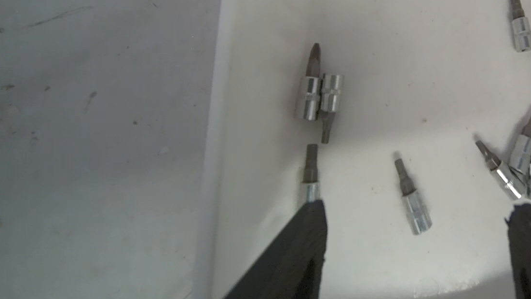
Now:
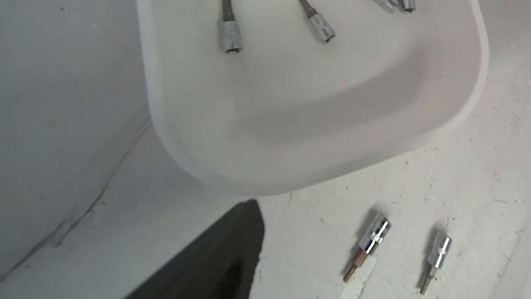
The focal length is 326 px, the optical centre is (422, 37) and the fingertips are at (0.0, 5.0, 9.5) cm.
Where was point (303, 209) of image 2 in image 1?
out of view
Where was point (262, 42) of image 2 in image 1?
[344, 208]
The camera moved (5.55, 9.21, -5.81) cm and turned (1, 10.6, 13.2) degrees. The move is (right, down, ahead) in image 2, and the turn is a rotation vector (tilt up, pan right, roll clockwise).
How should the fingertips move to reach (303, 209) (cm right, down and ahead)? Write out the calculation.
Match in image 1: out of view, so can't triangulate
Depth ≈ 20.0 cm
Right of the camera ≈ -7.3 cm
Down from the camera ≈ 9.9 cm
From the fingertips = (right, down, depth) − fingertips = (-7.3, 9.9, 20.0) − (0.0, 5.0, 9.5) = (-7.3, 4.9, 10.5) cm
Would the fingertips close on that exact spot? no
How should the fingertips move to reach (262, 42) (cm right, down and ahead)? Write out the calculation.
Match in image 1: (344, 208)
Lens distortion: small
With the camera's turn undone = (344, 208) rotated by (-1, -10.6, -13.2) degrees = (322, 246)
Disparity in y = 246 − 42 = 204 px
Pixels from centre = 246 − 37 = 209 px
Depth = (focal length × move down − pixels from centre × move ahead) ÷ disparity = (326 × 9.21 − 209 × (-5.81)) ÷ 204 = (3002.46 − (-1214.29)) ÷ 204 = 4216.75 ÷ 204 = 20.7 cm
Right of the camera = (x − centre x) × depth ÷ focal length = (262 − 422) × 20.7 ÷ 326 = -10.2 cm
Down from the camera = (y − centre y) × depth ÷ focal length = (42 − 37) × 20.7 ÷ 326 = 0.3 cm
From the fingertips = (right, down, depth) − fingertips = (-10.2, 0.3, 20.7) − (0.0, 5.0, 9.5) = (-10.2, -4.7, 11.2) cm
Would the fingertips close on that exact spot? no
